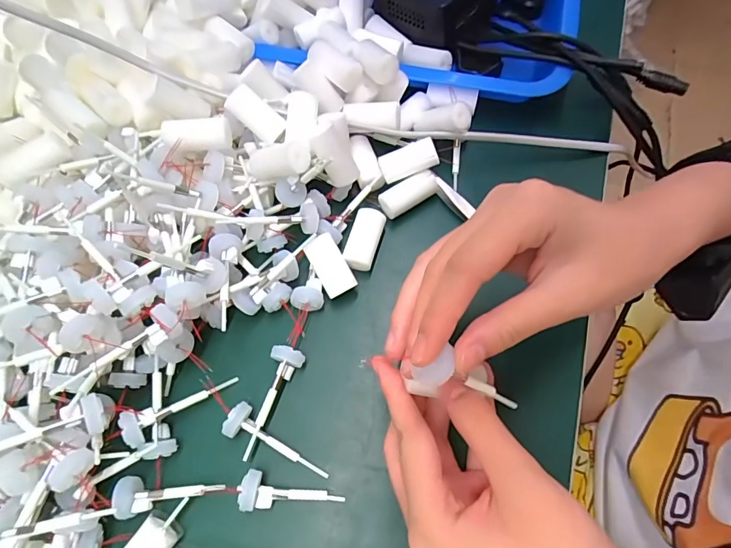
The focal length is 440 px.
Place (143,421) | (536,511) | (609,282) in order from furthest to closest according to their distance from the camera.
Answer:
(143,421)
(609,282)
(536,511)

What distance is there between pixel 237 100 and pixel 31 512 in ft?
0.847

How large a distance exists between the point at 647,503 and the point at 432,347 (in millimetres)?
285

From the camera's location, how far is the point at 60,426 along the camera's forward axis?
22.1 cm

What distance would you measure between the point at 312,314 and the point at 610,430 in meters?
0.291

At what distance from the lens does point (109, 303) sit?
232mm

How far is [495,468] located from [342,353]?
12.7 centimetres

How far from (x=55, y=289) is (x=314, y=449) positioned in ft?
0.552

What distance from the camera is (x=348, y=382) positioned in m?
0.275

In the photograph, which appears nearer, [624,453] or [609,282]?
[609,282]

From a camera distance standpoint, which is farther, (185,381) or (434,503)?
(185,381)

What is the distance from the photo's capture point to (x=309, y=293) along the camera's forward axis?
28.2cm

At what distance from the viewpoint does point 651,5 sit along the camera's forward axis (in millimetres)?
1494

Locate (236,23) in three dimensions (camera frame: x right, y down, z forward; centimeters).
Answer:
(-10.7, -20.8, 36.4)

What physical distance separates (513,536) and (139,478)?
8.04 inches

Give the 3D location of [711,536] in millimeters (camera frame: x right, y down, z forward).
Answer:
(214, 163, 272)

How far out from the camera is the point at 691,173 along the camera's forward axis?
24.8 cm

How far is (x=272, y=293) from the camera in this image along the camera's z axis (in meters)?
0.283

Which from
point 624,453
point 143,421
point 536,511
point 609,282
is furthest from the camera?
point 624,453

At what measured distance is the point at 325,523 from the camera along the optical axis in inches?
9.65

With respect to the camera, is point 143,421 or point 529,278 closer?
point 529,278

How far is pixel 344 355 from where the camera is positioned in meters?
0.282

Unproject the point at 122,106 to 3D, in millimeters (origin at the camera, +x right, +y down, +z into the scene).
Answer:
(-161, -111, 291)
